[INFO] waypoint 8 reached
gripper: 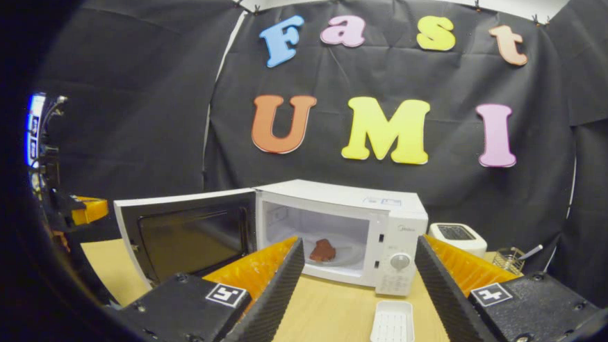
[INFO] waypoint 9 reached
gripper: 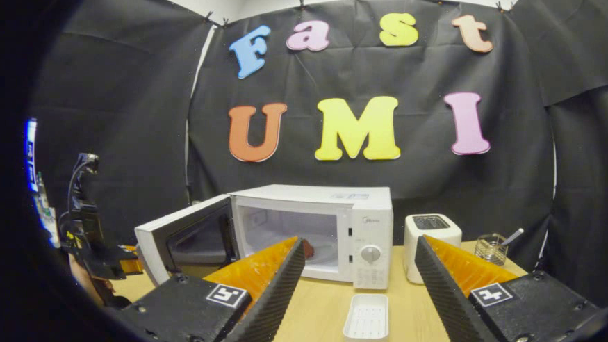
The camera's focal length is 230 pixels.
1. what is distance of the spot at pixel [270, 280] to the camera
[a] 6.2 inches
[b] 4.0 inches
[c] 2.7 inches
b
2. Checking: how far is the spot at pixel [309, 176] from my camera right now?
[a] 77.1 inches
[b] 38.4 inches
b
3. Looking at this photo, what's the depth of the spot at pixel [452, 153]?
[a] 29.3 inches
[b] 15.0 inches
a
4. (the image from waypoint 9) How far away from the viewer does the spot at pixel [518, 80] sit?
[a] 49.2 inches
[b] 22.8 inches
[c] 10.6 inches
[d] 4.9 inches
b
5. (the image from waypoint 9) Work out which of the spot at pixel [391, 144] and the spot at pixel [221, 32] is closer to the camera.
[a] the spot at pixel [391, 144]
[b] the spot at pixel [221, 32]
a
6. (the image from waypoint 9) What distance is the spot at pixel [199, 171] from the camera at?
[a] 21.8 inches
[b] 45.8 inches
b
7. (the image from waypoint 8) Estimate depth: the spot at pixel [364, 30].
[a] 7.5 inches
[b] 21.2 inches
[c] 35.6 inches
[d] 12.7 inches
c
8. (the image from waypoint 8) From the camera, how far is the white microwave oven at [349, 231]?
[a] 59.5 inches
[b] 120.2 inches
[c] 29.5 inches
c
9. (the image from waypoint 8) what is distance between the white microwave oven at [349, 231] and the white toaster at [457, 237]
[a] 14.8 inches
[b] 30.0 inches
a
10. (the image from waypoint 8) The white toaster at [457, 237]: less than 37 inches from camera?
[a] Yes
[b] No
a
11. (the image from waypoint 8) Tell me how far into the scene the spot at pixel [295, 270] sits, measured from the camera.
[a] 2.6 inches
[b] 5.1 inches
b
